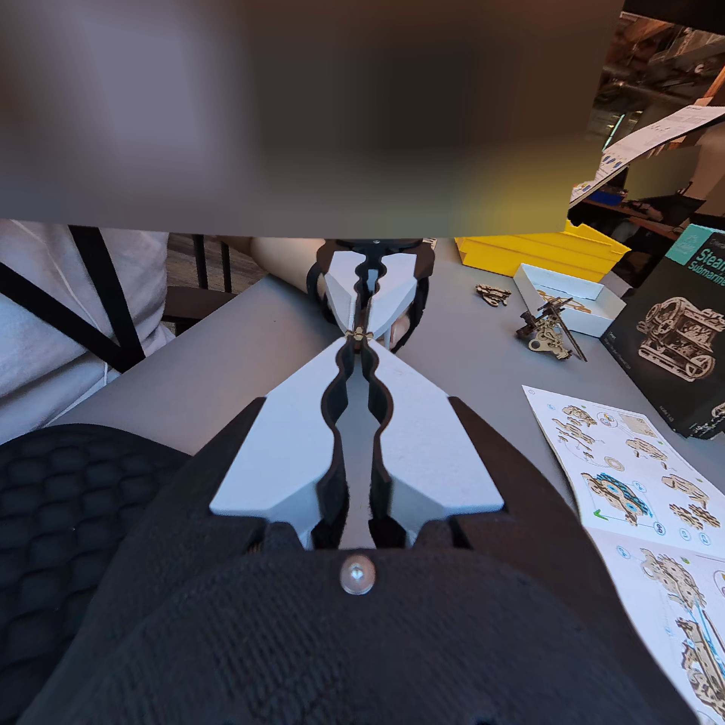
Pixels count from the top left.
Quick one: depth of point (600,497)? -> 230mm
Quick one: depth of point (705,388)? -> 303mm
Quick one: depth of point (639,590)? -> 185mm
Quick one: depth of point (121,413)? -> 214mm
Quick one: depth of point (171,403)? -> 229mm
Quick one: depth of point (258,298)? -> 370mm
